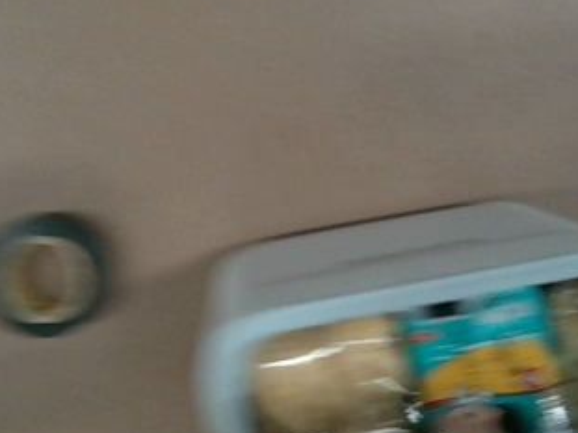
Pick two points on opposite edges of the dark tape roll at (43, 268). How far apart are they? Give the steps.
Physical span ≈ 5.3 cm
Edges: (43, 214), (43, 335)
Span in pixels = 335 − 214 = 121 px
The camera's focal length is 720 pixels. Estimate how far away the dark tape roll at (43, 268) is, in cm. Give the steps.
Depth = focal length × physical span / span in pixels = 720 × 5.3 / 121 = 31.5 cm
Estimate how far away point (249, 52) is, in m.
0.300
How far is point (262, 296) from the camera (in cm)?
22.9
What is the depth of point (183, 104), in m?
0.303
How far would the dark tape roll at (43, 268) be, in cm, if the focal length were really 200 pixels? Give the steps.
Depth = focal length × physical span / span in pixels = 200 × 5.3 / 121 = 8.8 cm
